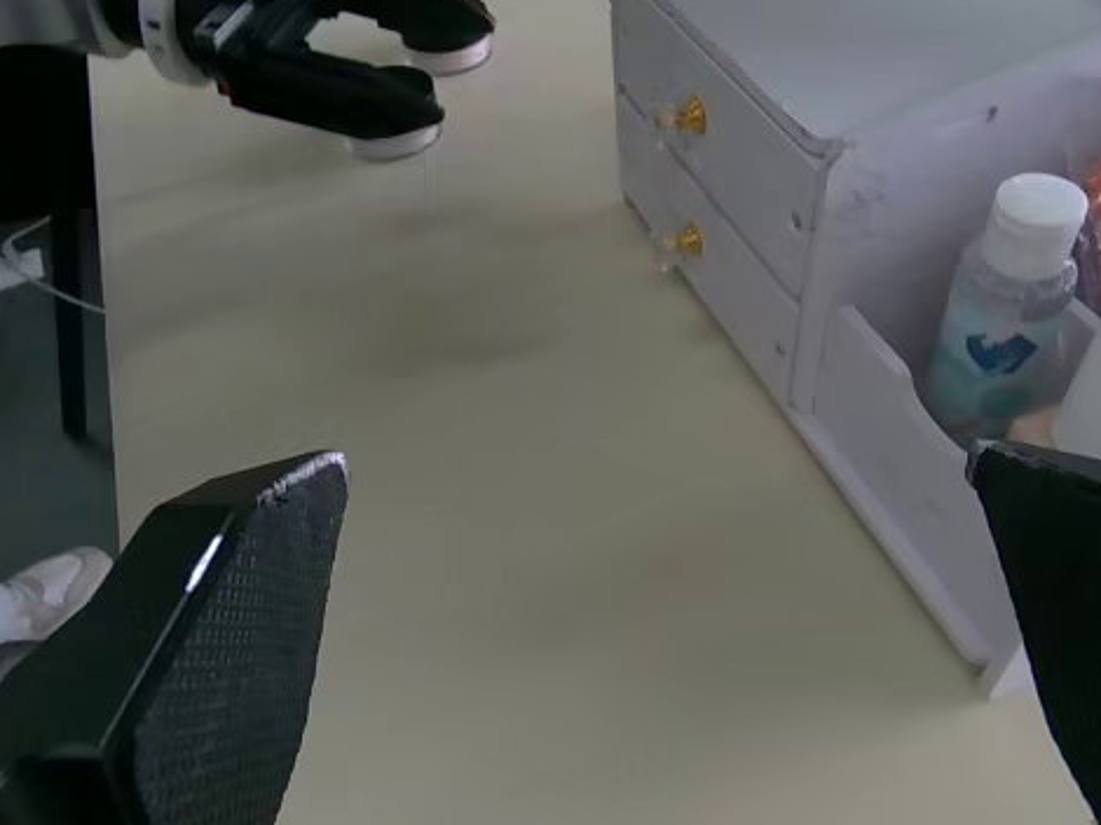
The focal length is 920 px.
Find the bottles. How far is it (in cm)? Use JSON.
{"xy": [1008, 310], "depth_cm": 25.6}
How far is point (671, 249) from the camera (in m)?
0.378
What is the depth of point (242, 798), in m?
0.071
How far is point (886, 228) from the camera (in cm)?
28.9
